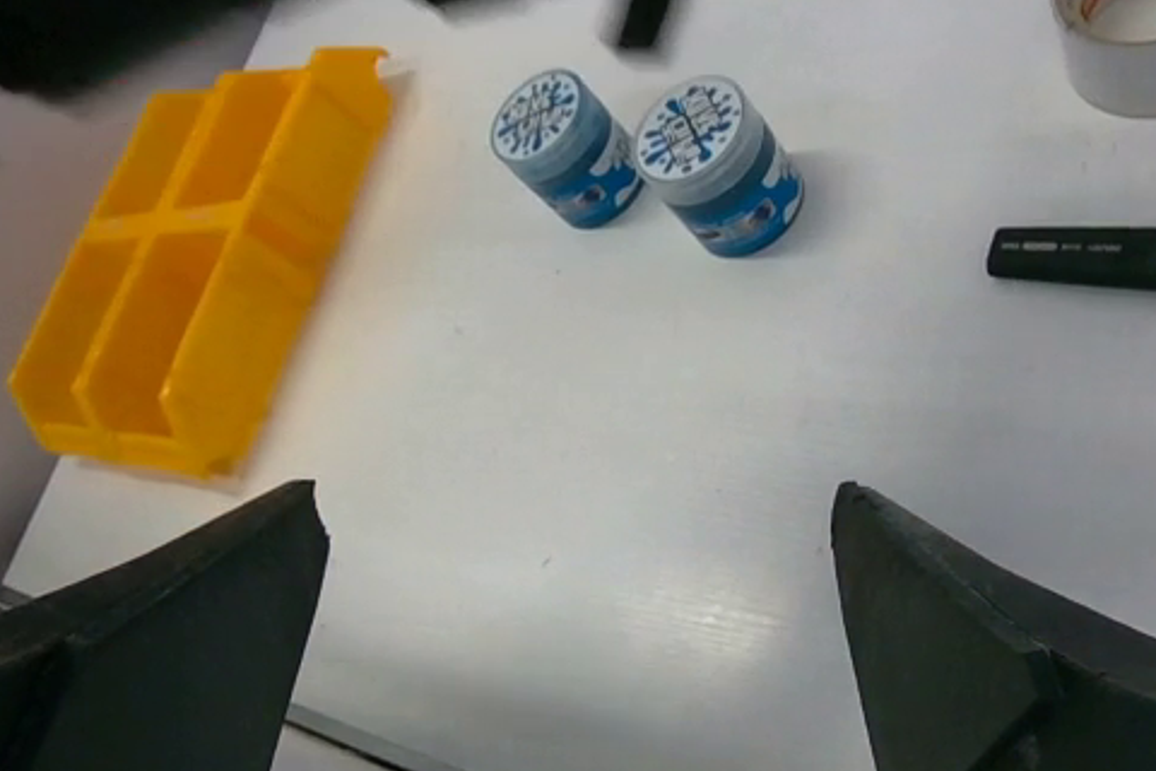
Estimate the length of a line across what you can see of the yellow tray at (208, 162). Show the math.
Actual size ≈ 34.1 cm
Edge pixels: (109, 460), (288, 70)
Size in pixels = sqrt((288 - 109)^2 + (460 - 70)^2) = 429 px
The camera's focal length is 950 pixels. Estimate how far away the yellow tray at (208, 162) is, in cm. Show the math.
Depth = focal length * actual size / size in pixels = 950 * 34.1 / 429 = 75.5 cm
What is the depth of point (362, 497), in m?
0.582
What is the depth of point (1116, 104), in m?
0.411
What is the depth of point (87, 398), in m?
0.675
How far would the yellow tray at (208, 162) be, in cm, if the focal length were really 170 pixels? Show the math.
Depth = focal length * actual size / size in pixels = 170 * 34.1 / 429 = 13.5 cm
